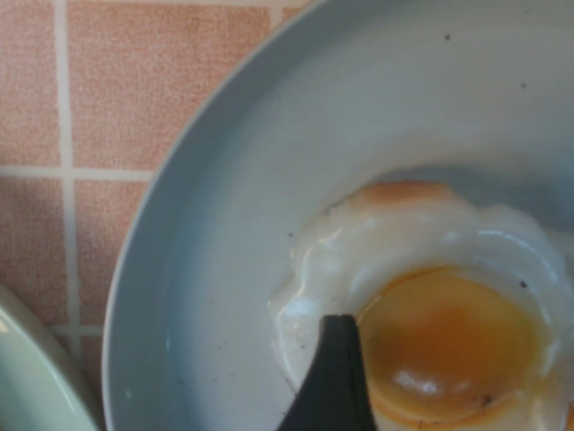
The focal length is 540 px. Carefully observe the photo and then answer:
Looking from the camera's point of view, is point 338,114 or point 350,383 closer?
point 350,383

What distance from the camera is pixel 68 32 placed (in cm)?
12.4

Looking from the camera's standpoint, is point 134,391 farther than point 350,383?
Yes

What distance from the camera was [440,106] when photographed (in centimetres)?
12.4

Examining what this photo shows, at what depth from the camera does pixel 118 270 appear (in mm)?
113

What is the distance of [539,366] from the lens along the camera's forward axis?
125 millimetres

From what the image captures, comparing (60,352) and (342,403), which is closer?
(342,403)

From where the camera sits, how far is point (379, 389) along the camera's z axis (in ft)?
0.408

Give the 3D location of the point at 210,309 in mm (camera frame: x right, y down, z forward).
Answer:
(-19, 23, 133)

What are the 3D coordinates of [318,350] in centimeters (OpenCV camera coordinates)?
(0.6, 2.5, 9.9)

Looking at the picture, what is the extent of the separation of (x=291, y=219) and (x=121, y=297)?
42 millimetres

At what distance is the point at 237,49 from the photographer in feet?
0.410

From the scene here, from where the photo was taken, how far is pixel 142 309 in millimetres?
122

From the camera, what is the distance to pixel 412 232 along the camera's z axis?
12.3 cm

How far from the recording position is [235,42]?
0.125 metres

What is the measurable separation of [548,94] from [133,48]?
0.094 meters

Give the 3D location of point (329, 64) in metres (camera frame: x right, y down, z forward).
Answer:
(0.009, -0.033, 0.120)

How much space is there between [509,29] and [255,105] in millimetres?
58

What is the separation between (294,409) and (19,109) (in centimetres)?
9.4

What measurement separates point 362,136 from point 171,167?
0.145 feet
